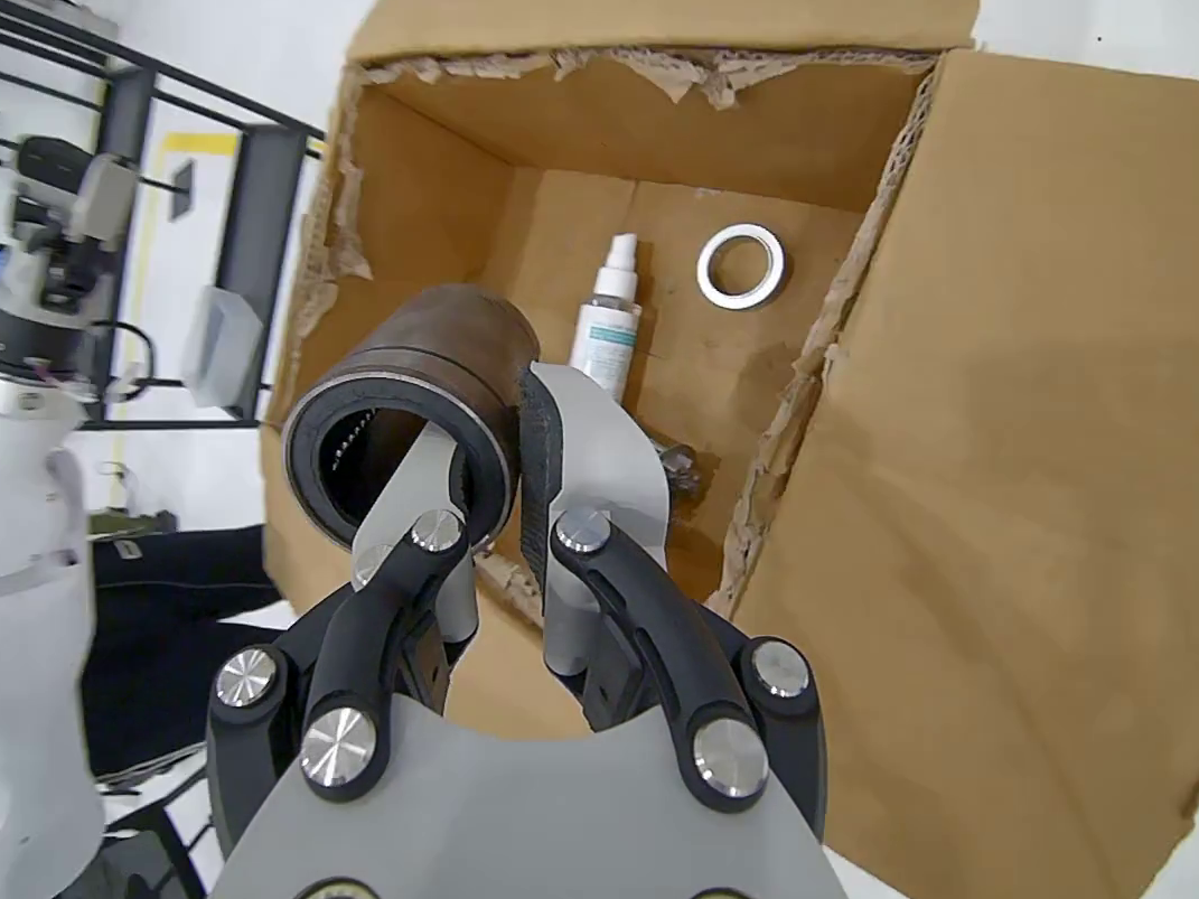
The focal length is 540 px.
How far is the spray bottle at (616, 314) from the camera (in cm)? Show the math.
Physical size ≈ 3.8 cm
Opposite edges: (581, 308), (638, 319)
Apparent size = sqrt((638 - 581)^2 + (319 - 308)^2) = 58 px
Distance from the camera = focal length * physical size / apparent size = 540 * 3.8 / 58 = 35.4 cm
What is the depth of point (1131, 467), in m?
0.117
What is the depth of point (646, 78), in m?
0.211
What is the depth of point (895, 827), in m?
0.141
